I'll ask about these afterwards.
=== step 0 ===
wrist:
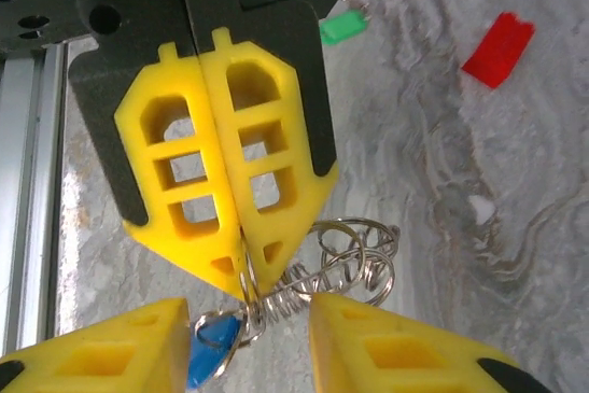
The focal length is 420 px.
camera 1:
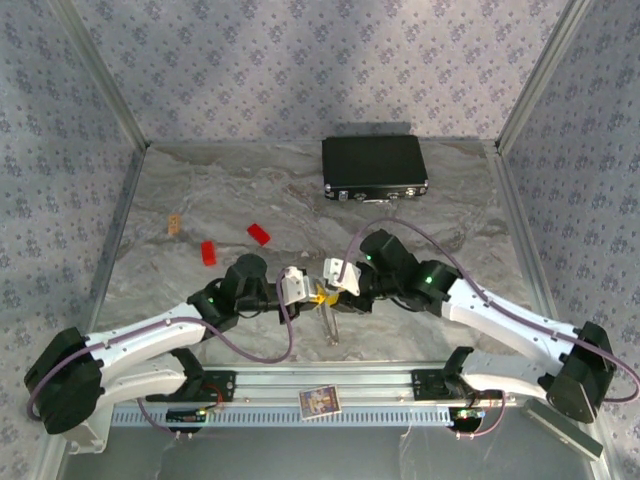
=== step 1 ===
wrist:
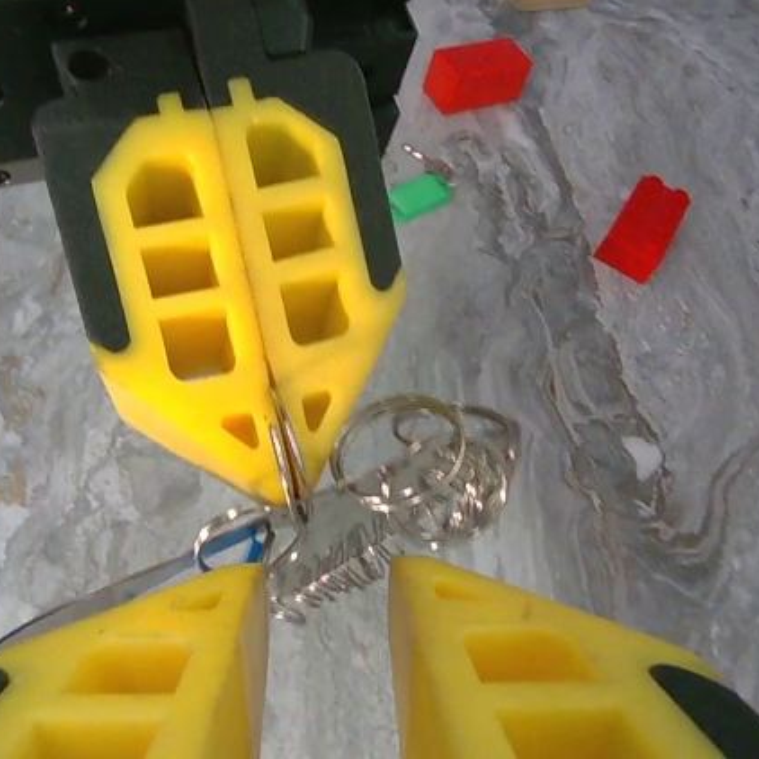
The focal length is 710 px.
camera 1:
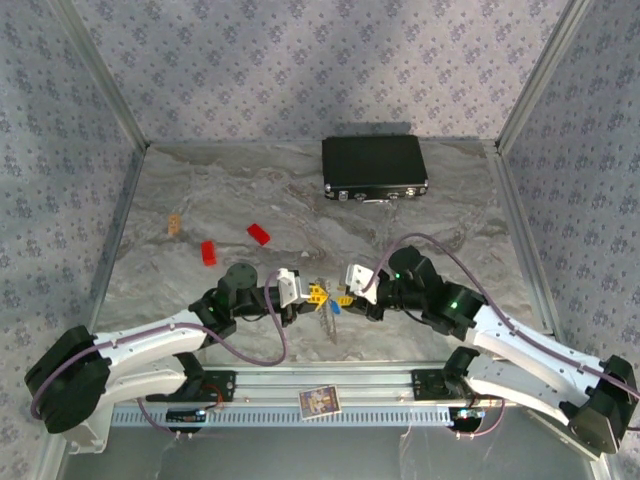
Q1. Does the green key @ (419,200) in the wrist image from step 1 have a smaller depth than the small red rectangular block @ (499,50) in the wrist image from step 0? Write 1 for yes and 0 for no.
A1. 0

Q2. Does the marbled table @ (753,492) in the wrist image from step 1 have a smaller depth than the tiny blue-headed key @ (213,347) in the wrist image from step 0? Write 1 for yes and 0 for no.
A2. 0

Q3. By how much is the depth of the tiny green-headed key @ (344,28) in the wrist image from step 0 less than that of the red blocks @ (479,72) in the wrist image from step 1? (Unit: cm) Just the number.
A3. 7.7

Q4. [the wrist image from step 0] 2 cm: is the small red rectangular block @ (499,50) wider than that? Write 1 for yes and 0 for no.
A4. 1

